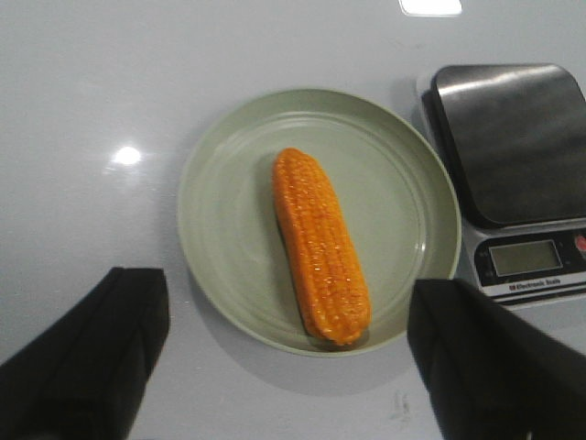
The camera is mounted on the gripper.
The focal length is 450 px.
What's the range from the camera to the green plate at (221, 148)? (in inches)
12.7
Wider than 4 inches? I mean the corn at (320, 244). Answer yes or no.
no
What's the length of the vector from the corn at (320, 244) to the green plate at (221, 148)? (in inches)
4.1
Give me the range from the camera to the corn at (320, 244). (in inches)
11.1
